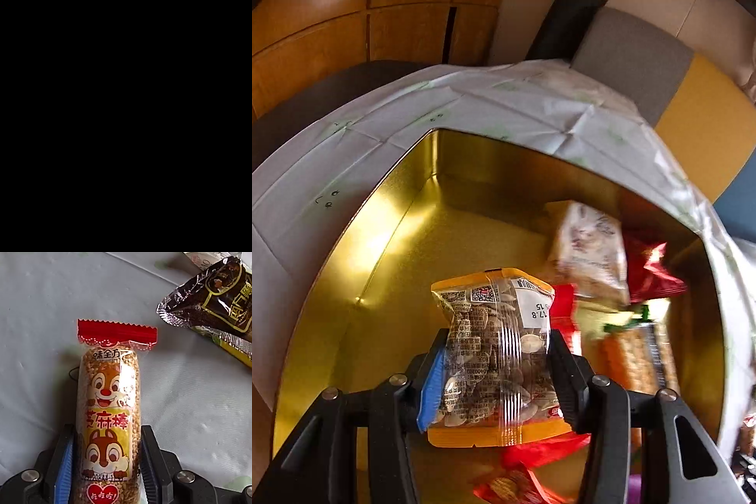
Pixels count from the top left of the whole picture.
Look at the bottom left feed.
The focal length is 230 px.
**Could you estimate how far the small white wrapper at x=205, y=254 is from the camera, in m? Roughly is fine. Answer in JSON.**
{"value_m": 0.16}

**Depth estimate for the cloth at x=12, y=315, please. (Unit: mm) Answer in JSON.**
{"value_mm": 150}

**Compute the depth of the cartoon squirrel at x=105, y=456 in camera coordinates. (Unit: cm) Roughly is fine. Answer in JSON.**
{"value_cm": 10}

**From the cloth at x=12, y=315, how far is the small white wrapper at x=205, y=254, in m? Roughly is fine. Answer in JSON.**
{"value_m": 0.16}

